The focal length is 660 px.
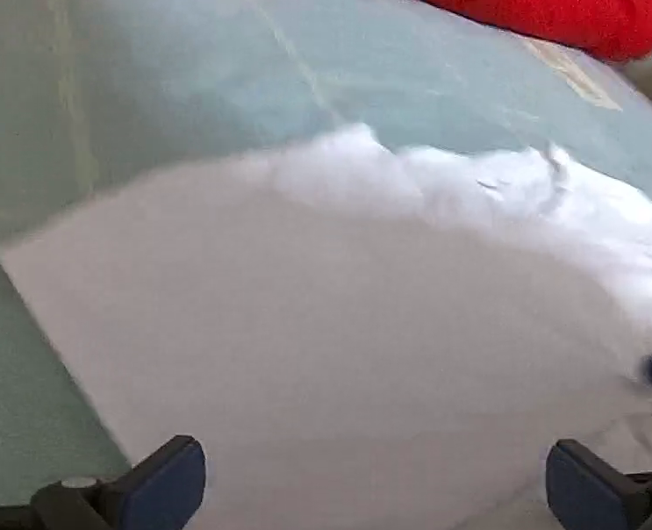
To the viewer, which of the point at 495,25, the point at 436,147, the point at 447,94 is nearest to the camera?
the point at 436,147

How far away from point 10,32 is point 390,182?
0.784 feet

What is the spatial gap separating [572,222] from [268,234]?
0.689ft

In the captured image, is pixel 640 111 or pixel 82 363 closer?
pixel 82 363

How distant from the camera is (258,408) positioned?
0.208 m

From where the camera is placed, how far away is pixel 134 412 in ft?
0.618

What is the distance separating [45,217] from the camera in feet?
0.800

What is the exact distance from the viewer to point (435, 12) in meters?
0.642

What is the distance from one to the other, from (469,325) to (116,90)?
216 millimetres

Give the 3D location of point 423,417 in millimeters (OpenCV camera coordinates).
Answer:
(35, 55, 230)

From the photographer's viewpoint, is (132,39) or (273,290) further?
(132,39)

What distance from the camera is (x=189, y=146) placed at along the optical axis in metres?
0.312

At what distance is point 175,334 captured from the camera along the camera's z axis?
0.712ft

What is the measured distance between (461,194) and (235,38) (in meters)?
0.188

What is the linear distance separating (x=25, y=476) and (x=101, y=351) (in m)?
0.049

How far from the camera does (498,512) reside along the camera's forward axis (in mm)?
209

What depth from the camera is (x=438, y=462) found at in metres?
0.216

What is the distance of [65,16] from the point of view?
14.57 inches

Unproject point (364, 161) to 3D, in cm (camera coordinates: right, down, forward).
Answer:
(2.0, -5.5, 34.6)

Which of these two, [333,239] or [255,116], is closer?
[333,239]

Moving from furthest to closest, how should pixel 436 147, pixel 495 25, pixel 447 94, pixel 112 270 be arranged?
pixel 495 25
pixel 447 94
pixel 436 147
pixel 112 270

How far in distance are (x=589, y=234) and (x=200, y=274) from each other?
0.832 feet

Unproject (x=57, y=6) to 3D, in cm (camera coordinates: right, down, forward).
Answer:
(-17.5, -16.7, 37.7)
